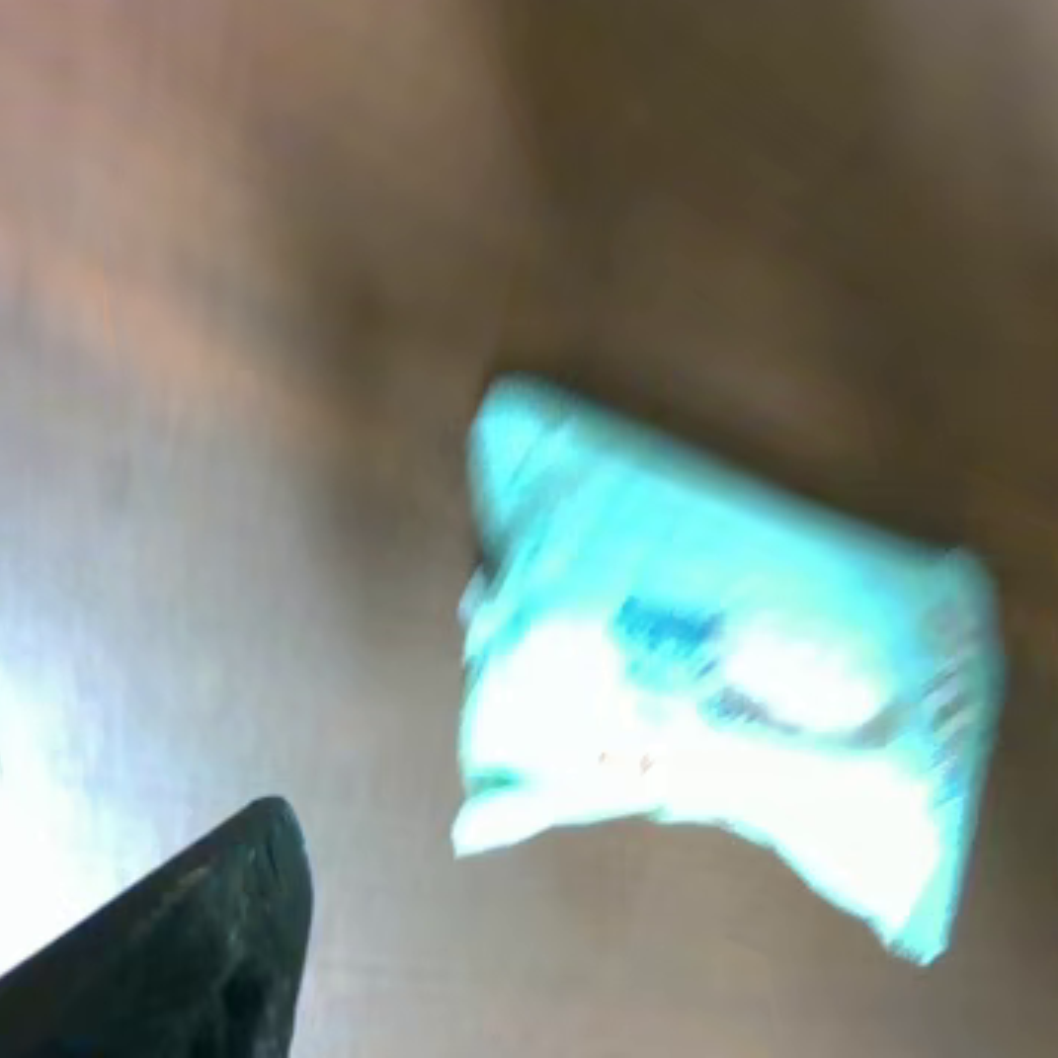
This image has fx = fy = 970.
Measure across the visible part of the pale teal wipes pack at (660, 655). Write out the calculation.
Actual span: about 11.1 cm
Edge pixels: (463, 608), (990, 734)
Apparent span = sqrt((990 - 463)^2 + (734 - 608)^2) = 542 px
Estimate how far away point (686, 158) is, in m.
0.193
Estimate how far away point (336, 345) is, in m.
0.170
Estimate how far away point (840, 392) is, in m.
0.213
